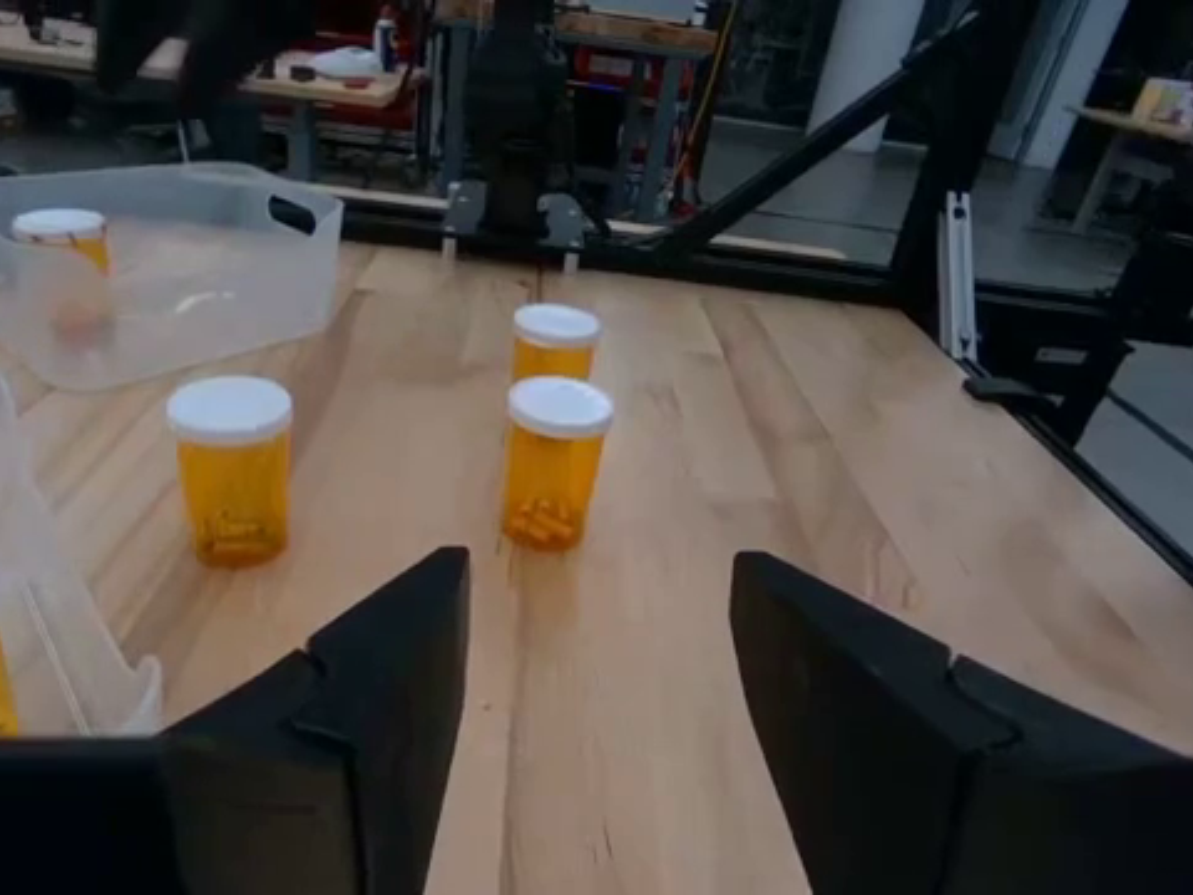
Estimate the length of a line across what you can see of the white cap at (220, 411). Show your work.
Physical size ≈ 4.4 cm
Edges: (167, 411), (292, 411)
Apparent size = 292 - 167 = 125 px
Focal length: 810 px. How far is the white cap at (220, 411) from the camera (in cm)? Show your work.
Distance = focal length × physical size / apparent size = 810 × 4.4 / 125 = 28.5 cm
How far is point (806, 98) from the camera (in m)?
4.319
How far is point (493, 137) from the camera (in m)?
0.667
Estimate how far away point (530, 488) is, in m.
0.346
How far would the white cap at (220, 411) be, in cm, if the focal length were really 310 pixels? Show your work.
Distance = focal length × physical size / apparent size = 310 × 4.4 / 125 = 10.9 cm
